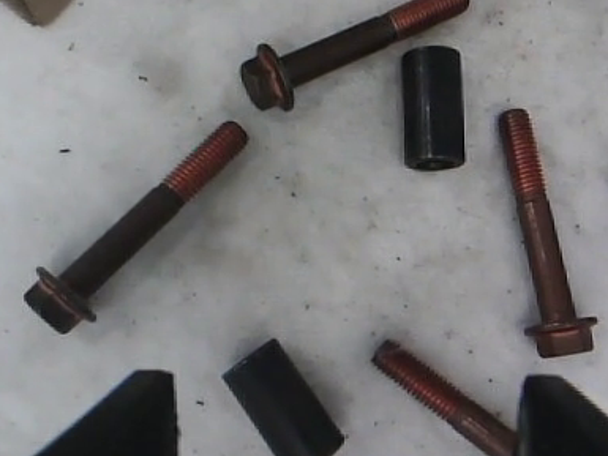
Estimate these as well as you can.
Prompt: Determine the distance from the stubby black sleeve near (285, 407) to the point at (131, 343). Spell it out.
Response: Five centimetres.

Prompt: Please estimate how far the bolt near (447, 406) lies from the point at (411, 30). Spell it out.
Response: Eleven centimetres.

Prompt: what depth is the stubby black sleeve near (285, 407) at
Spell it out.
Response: Twenty centimetres.

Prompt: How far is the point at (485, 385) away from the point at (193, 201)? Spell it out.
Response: Ten centimetres.

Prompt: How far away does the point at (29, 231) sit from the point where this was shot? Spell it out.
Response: Twenty-two centimetres.

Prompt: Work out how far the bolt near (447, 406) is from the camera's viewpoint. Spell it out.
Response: Twenty-one centimetres.

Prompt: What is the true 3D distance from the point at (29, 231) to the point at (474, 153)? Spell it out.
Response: Thirteen centimetres.

